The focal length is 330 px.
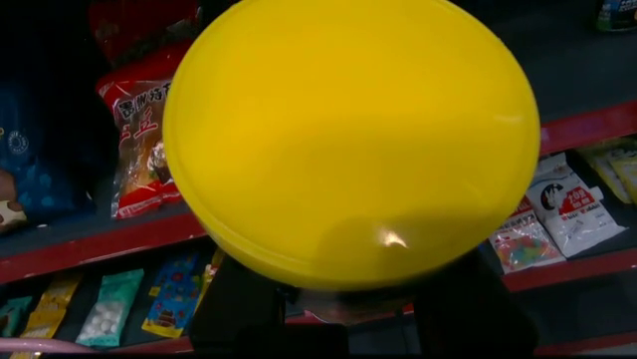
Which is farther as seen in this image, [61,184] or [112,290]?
[112,290]

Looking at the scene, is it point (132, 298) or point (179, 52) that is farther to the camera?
point (132, 298)

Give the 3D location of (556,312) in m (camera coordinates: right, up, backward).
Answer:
(0.713, -0.372, -0.965)

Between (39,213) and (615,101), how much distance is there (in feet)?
2.781

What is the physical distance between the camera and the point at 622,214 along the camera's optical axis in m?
0.707

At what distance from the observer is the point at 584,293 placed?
0.976 meters

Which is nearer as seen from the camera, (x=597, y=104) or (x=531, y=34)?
(x=597, y=104)

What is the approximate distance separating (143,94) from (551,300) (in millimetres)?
1199

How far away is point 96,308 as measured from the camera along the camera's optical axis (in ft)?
2.864

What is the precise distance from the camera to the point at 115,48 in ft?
1.868

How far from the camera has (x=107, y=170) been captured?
643 mm

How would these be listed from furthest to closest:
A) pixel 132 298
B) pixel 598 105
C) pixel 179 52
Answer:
pixel 132 298 → pixel 179 52 → pixel 598 105

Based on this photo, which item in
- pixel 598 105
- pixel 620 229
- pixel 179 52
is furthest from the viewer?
pixel 620 229

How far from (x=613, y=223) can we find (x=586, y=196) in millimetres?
71

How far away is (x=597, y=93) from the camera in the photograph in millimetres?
407

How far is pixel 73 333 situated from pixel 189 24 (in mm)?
878

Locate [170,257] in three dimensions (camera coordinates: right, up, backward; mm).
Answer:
(-424, -202, -934)

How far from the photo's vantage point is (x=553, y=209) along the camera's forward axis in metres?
0.713

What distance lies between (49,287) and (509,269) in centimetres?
126.0

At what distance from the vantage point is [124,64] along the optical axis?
1.886ft

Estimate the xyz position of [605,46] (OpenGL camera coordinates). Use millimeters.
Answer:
(414, 203, -464)

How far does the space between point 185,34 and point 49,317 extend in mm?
902

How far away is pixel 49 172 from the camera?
54.4cm
